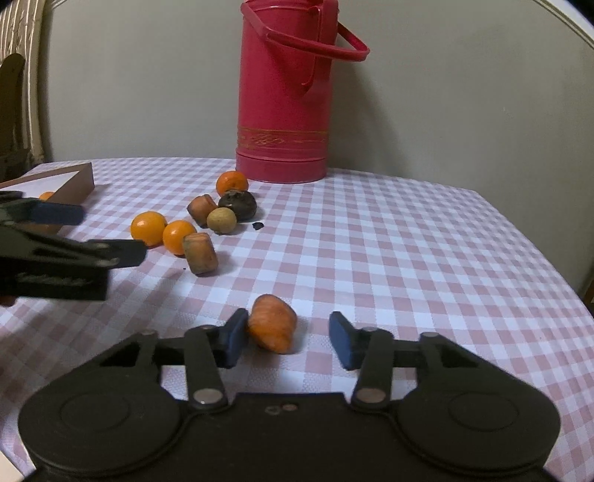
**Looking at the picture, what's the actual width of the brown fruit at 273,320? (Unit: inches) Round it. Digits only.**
1

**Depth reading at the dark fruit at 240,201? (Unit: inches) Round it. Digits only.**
11

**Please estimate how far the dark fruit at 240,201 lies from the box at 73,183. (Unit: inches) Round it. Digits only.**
10

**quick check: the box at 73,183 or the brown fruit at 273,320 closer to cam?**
brown fruit

